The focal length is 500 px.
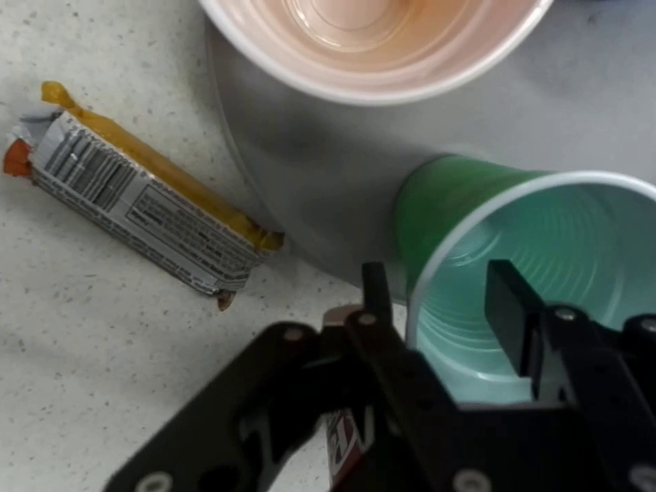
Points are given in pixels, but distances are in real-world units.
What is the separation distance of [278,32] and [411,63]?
0.140 feet

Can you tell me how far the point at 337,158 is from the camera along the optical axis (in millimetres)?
244

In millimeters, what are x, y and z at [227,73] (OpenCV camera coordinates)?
(-44, -76, 221)

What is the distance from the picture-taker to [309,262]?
266mm

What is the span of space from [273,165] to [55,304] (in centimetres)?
13.9

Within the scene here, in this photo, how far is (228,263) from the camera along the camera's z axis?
23.8 cm

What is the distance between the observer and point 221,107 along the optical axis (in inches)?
8.72

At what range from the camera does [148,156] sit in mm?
230

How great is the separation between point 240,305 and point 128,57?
133 millimetres

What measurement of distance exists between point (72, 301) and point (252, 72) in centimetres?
15.2

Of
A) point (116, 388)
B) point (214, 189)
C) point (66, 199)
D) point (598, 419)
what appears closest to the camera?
point (598, 419)

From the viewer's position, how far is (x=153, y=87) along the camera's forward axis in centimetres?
23.3

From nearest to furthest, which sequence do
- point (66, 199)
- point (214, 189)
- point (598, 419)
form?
point (598, 419), point (66, 199), point (214, 189)

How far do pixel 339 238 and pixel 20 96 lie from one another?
161 millimetres

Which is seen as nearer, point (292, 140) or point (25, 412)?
point (292, 140)

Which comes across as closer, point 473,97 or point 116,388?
point 473,97

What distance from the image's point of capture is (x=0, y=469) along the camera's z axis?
0.301 metres

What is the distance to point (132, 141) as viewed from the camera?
0.758 feet

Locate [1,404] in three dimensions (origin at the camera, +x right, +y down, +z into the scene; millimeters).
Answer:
(-181, 88, 286)

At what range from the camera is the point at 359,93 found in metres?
0.119

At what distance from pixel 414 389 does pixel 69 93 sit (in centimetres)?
21.7

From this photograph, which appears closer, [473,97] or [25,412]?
[473,97]

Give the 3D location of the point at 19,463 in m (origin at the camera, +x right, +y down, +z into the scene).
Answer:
(-0.180, 0.127, 0.300)
